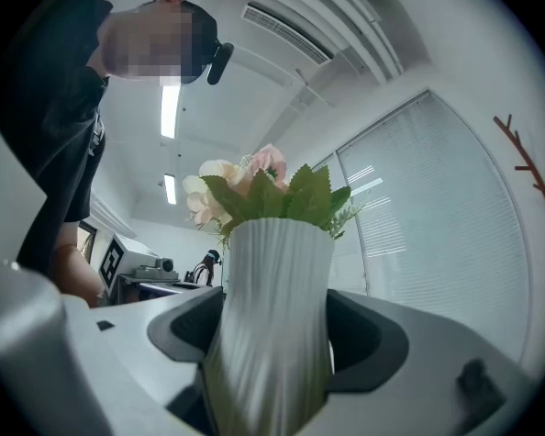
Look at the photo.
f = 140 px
<question>Need the closer of point [337, 332] and point [310, 99] to the camera. Answer in a sentence.</question>
<answer>Between point [310, 99] and point [337, 332], the nearer to the camera turns out to be point [337, 332].</answer>
<question>Estimate the camera's range to point [270, 130]. Measure in meters. Tell me briefly.</question>
<answer>The camera's distance to point [270, 130] comes out to 2.32 m.</answer>
<question>Quick sanity check: point [167, 196] more than 2 m out from the camera?</question>
<answer>yep</answer>
<question>Need the farther of point [220, 141] and point [309, 159] from the camera. Answer in a sentence.</question>
<answer>Depth comparison of point [220, 141] and point [309, 159]: the farther is point [220, 141].</answer>
<question>Looking at this photo, what's the depth of point [339, 271]? Measure in meters. Tell me briefly.</question>
<answer>The camera is separated from point [339, 271] by 1.06 m.</answer>
<question>Based on this photo, what's the distance between point [337, 332] and point [220, 141]? Measure in meters. Tell me briefly.</question>
<answer>Point [337, 332] and point [220, 141] sit about 2.98 m from each other.</answer>
